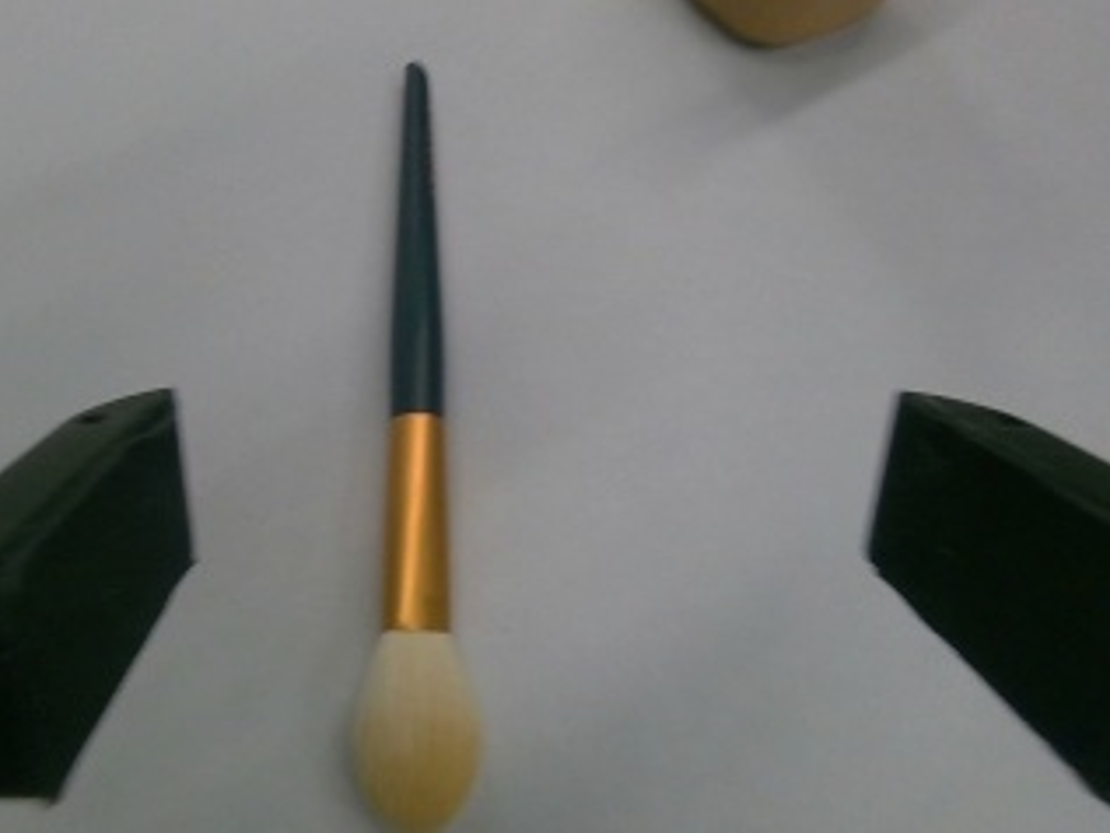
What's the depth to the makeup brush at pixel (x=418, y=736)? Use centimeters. 14.0cm
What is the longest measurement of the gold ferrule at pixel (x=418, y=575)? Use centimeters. 4.5cm
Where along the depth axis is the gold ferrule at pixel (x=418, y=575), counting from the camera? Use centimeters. 15.5cm
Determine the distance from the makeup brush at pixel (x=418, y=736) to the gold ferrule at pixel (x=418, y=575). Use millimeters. 31mm
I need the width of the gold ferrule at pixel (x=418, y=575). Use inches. 0.5in
